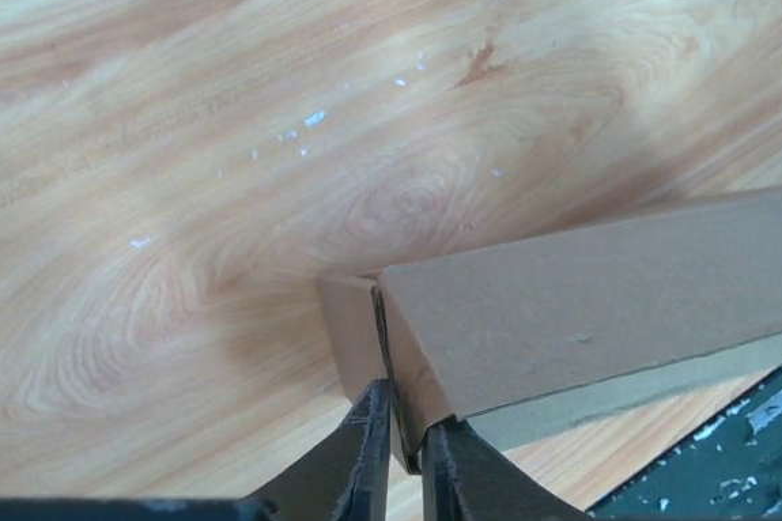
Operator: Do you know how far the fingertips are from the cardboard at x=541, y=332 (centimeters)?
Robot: 4cm
